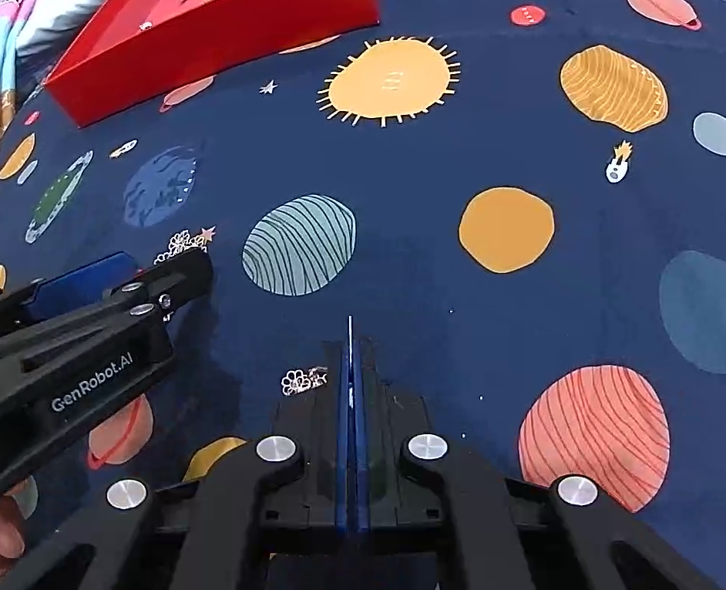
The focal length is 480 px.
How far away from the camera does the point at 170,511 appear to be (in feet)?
0.24

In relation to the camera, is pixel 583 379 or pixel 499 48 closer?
pixel 583 379

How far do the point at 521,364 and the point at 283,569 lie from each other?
0.319ft

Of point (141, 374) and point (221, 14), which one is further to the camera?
point (221, 14)

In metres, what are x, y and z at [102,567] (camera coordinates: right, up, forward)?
(-0.035, -0.039, 0.052)

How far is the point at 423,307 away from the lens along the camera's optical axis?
159 mm

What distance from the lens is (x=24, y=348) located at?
92 millimetres

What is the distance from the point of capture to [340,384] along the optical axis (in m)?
0.11

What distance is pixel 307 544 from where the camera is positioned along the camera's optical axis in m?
0.07

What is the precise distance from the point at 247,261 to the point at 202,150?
0.09 metres

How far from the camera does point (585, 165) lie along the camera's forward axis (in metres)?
0.16

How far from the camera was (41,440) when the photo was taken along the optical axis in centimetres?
9.0

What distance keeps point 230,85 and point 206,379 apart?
0.18 meters

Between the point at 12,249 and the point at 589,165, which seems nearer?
the point at 589,165

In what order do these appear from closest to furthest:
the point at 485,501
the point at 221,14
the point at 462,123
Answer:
the point at 485,501 < the point at 462,123 < the point at 221,14

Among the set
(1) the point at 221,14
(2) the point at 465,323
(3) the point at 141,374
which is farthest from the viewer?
(1) the point at 221,14

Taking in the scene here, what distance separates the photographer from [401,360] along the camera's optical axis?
0.15 meters

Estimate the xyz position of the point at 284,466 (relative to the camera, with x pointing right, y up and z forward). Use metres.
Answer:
(-0.013, -0.030, 0.078)

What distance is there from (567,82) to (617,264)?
0.311 feet

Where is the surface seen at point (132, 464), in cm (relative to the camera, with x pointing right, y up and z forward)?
(-8.8, -6.8, 16.2)

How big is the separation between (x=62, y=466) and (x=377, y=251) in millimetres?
165

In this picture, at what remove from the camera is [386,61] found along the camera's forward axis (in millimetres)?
225

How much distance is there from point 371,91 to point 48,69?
57.9 cm
